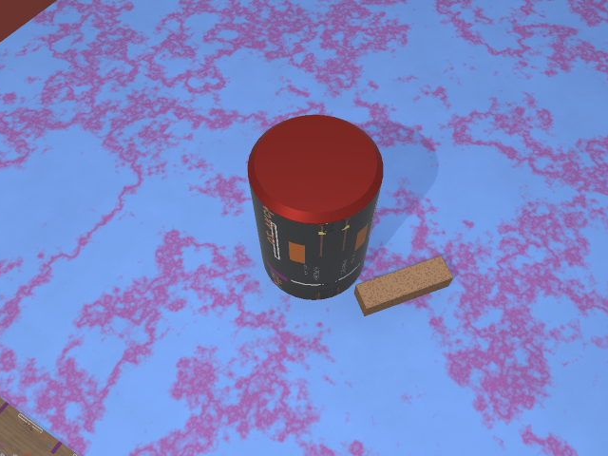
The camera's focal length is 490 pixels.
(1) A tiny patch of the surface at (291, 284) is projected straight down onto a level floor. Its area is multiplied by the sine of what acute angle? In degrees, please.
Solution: 0 degrees
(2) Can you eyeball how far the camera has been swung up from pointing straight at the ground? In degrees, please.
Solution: 30 degrees
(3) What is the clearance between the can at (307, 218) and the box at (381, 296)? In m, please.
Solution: 0.004 m
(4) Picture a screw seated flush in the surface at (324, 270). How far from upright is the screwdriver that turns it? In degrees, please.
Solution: 90 degrees
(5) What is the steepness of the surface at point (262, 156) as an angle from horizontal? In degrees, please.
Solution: 0 degrees
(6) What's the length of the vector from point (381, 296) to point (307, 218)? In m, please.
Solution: 0.103 m
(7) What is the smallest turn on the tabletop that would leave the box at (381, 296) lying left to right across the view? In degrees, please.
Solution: 20 degrees
